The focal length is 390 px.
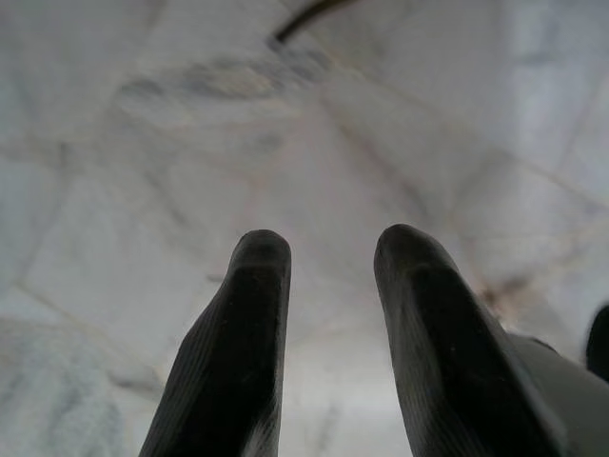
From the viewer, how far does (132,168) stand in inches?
31.56

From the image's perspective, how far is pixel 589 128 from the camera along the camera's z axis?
620 mm

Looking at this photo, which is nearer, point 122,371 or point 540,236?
point 540,236

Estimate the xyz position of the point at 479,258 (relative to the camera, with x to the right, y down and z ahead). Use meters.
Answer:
(0.289, 0.056, 0.631)

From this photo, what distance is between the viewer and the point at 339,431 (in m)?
0.659

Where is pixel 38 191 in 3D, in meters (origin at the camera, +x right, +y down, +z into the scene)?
(-0.578, -0.071, 0.832)

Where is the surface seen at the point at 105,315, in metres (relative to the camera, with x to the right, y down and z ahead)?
(-0.409, 0.186, 0.784)

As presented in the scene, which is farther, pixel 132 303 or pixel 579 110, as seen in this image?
pixel 132 303

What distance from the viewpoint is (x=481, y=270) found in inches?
24.80

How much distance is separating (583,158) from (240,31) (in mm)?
668

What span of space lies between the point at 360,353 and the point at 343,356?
28 mm

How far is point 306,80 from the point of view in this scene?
0.717 metres

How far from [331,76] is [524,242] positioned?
44.3 cm

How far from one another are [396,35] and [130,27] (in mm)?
559

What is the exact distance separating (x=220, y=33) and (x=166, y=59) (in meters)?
0.126

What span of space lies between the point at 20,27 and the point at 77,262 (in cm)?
53.6

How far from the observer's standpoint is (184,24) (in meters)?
0.806

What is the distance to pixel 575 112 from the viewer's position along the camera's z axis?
0.631 m

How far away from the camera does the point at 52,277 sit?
816mm

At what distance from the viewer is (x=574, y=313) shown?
60.6 centimetres

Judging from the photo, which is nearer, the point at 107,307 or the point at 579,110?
the point at 579,110
